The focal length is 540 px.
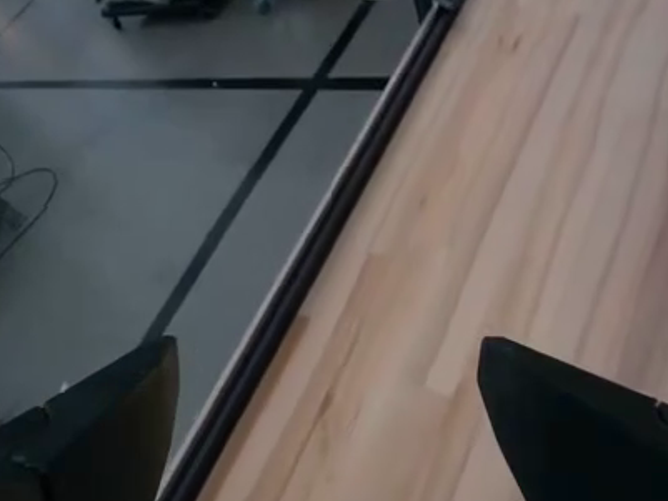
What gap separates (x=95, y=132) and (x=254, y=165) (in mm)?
1154

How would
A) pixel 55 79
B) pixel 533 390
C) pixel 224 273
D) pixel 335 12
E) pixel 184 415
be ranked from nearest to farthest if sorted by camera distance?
pixel 533 390, pixel 184 415, pixel 224 273, pixel 335 12, pixel 55 79

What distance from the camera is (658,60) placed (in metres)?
0.51

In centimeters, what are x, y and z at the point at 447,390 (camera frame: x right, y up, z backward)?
(8.2, -10.3, -40.1)

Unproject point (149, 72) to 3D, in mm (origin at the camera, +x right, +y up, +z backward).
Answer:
(-1005, 967, -2871)

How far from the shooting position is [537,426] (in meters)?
0.09

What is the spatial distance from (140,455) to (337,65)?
2.31 metres

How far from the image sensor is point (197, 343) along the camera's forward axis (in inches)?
64.37

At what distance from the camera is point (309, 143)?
79.01 inches

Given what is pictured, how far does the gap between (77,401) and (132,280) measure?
6.502 feet

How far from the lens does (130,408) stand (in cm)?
7.6

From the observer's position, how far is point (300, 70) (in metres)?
2.32

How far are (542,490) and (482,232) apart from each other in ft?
1.31

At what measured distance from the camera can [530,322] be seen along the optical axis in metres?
0.41

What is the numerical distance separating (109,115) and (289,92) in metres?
1.10

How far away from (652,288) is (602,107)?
0.625ft

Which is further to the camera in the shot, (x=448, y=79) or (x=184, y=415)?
(x=184, y=415)

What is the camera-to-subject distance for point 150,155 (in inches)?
93.11

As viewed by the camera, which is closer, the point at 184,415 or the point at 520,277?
the point at 520,277

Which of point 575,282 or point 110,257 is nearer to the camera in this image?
point 575,282

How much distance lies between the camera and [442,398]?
398 mm

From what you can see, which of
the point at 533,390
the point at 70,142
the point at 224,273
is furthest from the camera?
the point at 70,142

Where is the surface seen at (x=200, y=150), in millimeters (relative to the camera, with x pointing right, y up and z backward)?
(-564, 421, -2245)
